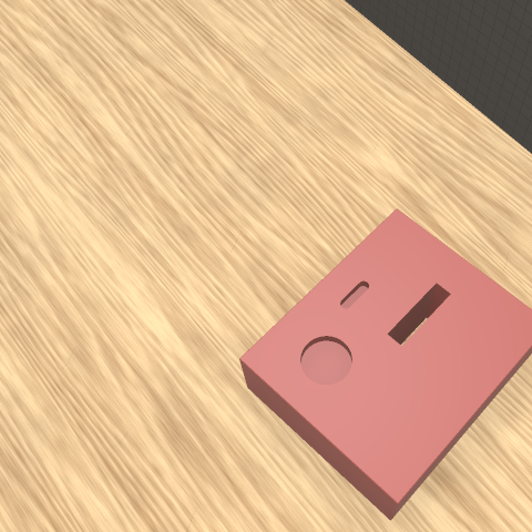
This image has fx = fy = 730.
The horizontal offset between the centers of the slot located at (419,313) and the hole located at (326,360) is 2.8 in.
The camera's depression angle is 61 deg.
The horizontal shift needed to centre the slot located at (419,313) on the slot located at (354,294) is 1.8 in.
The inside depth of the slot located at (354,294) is 0.3 in.
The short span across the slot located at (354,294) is 0.3 in.
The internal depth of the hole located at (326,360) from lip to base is 0.3 in.
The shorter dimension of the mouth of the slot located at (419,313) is 0.5 in.
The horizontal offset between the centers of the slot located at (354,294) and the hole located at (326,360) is 2.0 in.
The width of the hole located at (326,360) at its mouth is 1.3 in.
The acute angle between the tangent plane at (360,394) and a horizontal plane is 0 deg.
